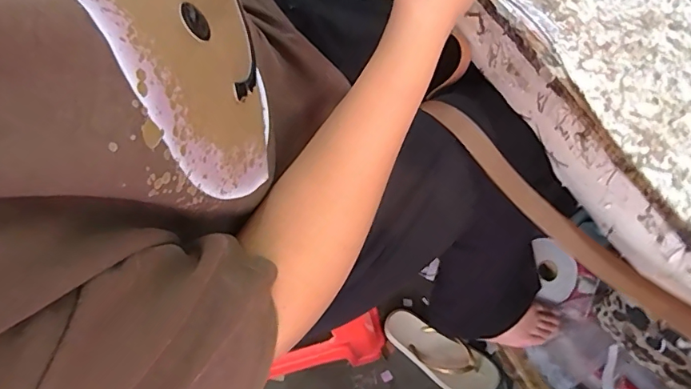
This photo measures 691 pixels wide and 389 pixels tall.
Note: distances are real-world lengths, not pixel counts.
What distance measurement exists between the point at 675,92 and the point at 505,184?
0.545ft

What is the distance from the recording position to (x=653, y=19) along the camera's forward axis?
465 mm

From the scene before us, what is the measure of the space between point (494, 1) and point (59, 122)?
43.5 cm

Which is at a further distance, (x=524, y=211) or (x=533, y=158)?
(x=533, y=158)

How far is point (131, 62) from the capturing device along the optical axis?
7.69 inches

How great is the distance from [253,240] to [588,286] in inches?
31.29

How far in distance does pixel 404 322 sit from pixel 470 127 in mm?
636

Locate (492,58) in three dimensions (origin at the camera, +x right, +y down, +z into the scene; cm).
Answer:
(16.4, -15.0, 53.2)

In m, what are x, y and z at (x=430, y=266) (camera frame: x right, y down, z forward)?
(0.201, 0.170, 1.115)

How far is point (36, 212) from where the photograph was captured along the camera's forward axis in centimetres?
17.1

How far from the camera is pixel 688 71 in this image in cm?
43.6

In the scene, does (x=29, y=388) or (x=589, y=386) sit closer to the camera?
(x=29, y=388)

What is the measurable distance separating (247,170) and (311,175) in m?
0.046

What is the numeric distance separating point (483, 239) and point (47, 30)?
865 millimetres

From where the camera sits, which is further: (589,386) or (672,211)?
(589,386)

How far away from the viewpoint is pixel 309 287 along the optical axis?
0.310 m

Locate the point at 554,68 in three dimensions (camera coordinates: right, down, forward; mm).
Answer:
(194, -116, 441)

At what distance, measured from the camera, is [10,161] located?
6.15 inches

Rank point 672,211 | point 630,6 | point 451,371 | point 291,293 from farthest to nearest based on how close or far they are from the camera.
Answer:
1. point 451,371
2. point 630,6
3. point 672,211
4. point 291,293

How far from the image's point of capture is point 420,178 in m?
0.504

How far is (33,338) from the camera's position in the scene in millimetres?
154

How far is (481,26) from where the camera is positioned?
0.529 metres

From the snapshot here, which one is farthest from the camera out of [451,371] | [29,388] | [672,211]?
[451,371]
